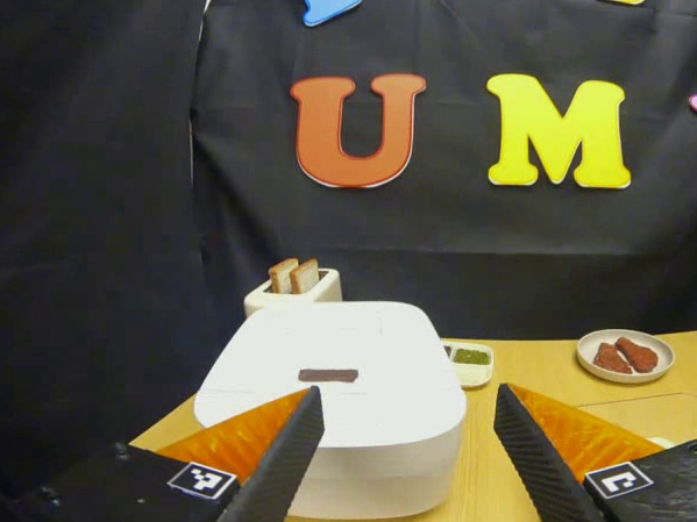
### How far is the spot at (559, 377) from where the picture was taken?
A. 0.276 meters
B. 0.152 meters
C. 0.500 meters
C.

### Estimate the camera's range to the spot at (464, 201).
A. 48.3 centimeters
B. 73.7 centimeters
B.

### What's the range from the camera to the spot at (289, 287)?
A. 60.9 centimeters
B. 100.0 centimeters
A.

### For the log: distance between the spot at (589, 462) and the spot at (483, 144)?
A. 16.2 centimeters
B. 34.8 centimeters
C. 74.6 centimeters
C.

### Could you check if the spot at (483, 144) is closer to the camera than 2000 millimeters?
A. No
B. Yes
B.

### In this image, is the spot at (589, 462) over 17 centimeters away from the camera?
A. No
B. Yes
A.

